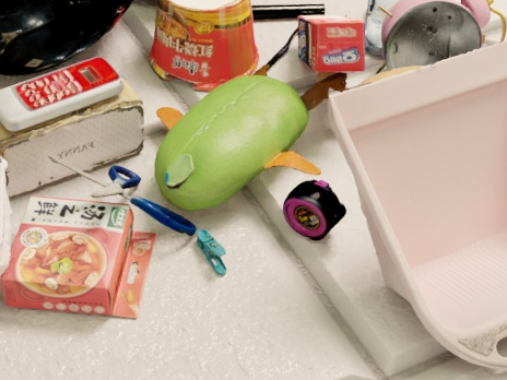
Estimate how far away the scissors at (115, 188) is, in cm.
100.2
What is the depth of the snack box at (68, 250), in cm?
97.0
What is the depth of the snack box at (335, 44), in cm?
115.9
